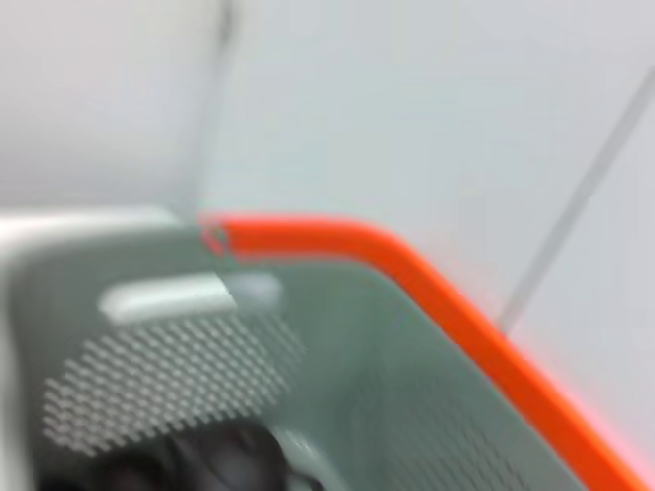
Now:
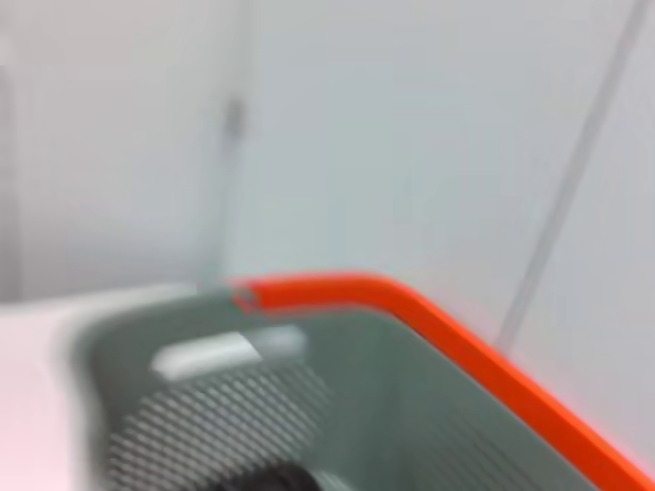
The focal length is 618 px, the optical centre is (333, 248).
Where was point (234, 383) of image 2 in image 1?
[196, 331]
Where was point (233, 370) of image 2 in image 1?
[196, 317]
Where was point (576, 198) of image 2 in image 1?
[624, 163]
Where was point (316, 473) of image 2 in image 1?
[280, 431]
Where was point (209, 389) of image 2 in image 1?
[166, 336]
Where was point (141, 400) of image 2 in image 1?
[85, 344]
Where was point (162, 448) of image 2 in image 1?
[105, 397]
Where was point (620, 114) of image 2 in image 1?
out of view
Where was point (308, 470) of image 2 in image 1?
[270, 428]
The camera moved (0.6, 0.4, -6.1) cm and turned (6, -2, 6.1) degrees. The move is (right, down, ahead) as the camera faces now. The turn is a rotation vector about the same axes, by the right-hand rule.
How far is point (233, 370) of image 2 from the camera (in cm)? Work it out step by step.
Same point in image 1: (196, 317)
Lens distortion: small
With the camera's turn undone = (196, 317) rotated by (-6, 2, -6.1) degrees = (228, 396)
Shift in y = 396 - 370 = 26 px
Pixels from centre = 396 - 248 = 148 px
Depth = (focal length · move down - pixels from centre · move ahead) / shift = (618 · 0.4 - 148 · (-6.1)) / 26 = (247.2 - (-902.8)) / 26 = 1150 / 26 = 44.2 cm
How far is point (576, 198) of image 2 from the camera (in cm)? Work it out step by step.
Same point in image 1: (624, 163)
Lens distortion: small
With the camera's turn undone = (624, 163) rotated by (-6, 2, -6.1) degrees = (640, 196)
Shift in x = 640 - 576 = 64 px
Pixels from centre = 640 - 333 = 307 px
Depth = (focal length · move right - pixels from centre · move ahead) / shift = (618 · 0.6 - 307 · (-6.1)) / 64 = (370.8 - (-1872.7)) / 64 = 2243.5 / 64 = 35.1 cm
